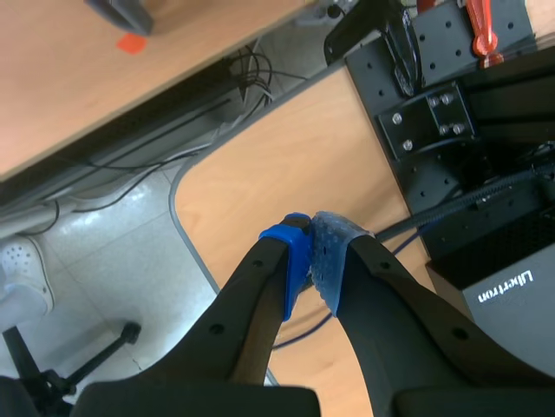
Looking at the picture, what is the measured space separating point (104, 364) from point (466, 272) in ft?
4.380

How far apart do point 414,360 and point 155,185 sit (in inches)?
45.91

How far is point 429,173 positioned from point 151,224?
1.000 meters

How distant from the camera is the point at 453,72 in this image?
0.361m

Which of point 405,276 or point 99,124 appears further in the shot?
point 99,124

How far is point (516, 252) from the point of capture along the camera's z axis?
1.124 feet

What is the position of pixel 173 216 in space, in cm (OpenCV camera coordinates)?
(-12.4, 0.2, 39.5)

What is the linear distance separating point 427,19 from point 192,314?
1161 millimetres

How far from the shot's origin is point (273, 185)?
15.24 inches

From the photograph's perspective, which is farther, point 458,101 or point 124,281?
point 124,281

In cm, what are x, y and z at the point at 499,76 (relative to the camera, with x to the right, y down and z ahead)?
(16.6, -10.6, 25.6)

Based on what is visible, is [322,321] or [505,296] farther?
[322,321]

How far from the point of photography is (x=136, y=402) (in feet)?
0.148

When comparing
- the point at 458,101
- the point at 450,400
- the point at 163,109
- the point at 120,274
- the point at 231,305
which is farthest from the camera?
the point at 120,274

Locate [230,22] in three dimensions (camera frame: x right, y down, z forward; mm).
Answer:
(-54, -204, 359)

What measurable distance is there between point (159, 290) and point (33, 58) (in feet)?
3.201

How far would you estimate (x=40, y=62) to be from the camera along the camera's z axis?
35.7 centimetres

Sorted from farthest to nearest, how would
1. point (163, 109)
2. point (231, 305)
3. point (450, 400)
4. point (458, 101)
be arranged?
point (163, 109) > point (458, 101) > point (231, 305) > point (450, 400)

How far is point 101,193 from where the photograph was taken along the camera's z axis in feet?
3.694

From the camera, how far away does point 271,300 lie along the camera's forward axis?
92 mm

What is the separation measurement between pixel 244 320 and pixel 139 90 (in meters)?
0.371

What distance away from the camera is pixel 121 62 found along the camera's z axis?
36.4 centimetres

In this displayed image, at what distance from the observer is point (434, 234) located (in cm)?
38.9
